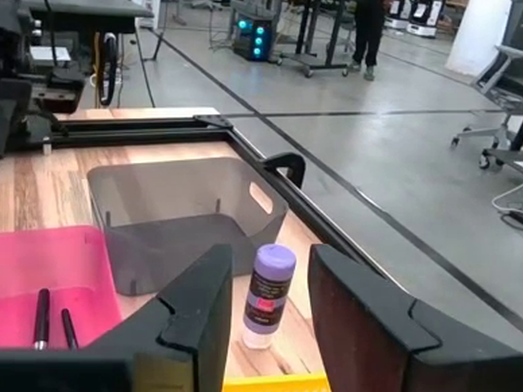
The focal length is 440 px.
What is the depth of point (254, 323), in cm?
38.2
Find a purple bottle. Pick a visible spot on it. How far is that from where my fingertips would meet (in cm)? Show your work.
Where the fingertips would meet: at (273, 260), depth ≈ 10.9 cm
Purple bottle: at (277, 259), depth ≈ 35.9 cm
Forward = object depth - fingertip depth = 35.9 - 10.9 = 25.0 cm
Right of the fingertips ≈ 2.7 cm
Down from the fingertips ≈ 4.1 cm
Distance = √(forward² + right² + down²) = √(25.0² + 2.7² + 4.1²) = 25.5 cm
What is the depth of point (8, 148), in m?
0.66
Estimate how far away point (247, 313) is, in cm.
38.6
